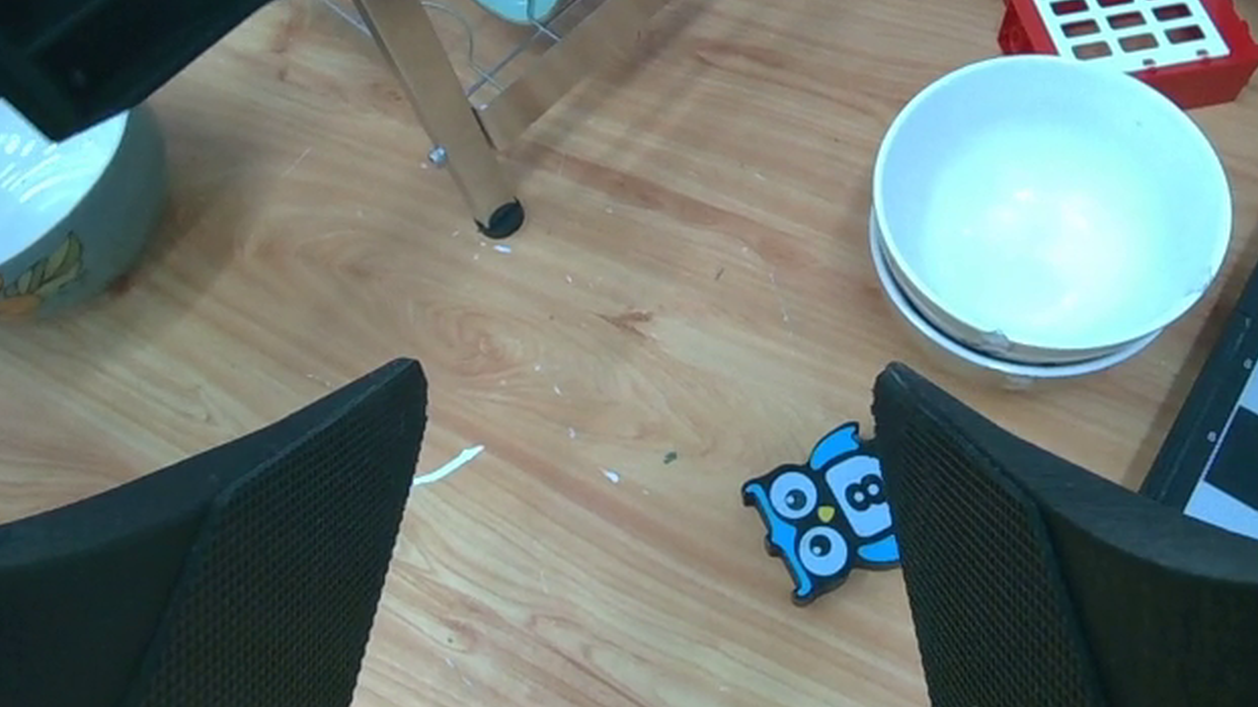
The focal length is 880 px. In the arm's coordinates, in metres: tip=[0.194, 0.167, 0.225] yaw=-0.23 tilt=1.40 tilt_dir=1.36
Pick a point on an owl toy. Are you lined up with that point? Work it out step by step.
Owl toy: at (823, 503)
Going straight down, the gripper lands at: (728, 599)
Error right in the picture ≈ 0.037 m
Error up in the picture ≈ 0.030 m
Picture right, in the arm's axes = (cos(yaw), sin(yaw)) = (cos(-0.23), sin(-0.23)) = (0.974, -0.228)
Picture up, in the arm's axes = (-sin(yaw), cos(yaw)) = (0.228, 0.974)
Move = error right × picture right + error up × picture up = 0.037 × (0.974, -0.228) + 0.030 × (0.228, 0.974) = (0.043, 0.021) m
New position = tip + move = (0.194, 0.167) + (0.043, 0.021) = (0.237, 0.188) m
Distance to move = √(0.043² + 0.021²) = 0.048 m
Lined up (within 0.02 m)? 0.048 ≥ 0.02, so no
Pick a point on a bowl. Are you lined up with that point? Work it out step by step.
Bowl: at (1050, 177)
Going straight down, the gripper lands at: (728, 599)
Error right in the picture ≈ 0.133 m
Error up in the picture ≈ 0.142 m
Picture right, in the arm's axes = (cos(yaw), sin(yaw)) = (cos(-0.23), sin(-0.23)) = (0.974, -0.228)
Picture up, in the arm's axes = (-sin(yaw), cos(yaw)) = (0.228, 0.974)
Move = error right × picture right + error up × picture up = 0.133 × (0.974, -0.228) + 0.142 × (0.228, 0.974) = (0.162, 0.108) m
New position = tip + move = (0.194, 0.167) + (0.162, 0.108) = (0.356, 0.275) m
Distance to move = √(0.162² + 0.108²) = 0.195 m
Lined up (within 0.02 m)? 0.195 ≥ 0.02, so no
